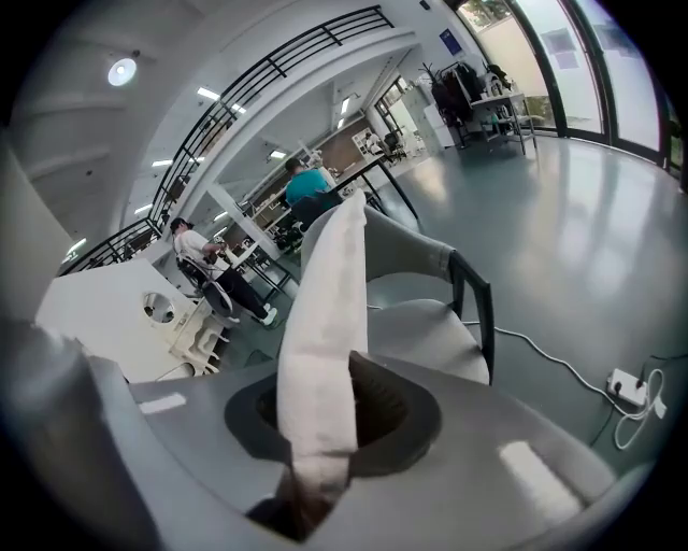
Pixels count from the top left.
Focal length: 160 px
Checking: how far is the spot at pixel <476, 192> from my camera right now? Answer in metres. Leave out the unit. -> 1.322
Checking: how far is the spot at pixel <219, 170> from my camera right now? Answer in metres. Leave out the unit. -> 2.591
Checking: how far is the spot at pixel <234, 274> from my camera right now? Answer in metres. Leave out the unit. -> 1.658
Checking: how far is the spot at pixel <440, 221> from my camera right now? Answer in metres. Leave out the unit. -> 1.391
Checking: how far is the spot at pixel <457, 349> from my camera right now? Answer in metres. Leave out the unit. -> 0.314
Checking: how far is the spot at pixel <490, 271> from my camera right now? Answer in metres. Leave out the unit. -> 0.775
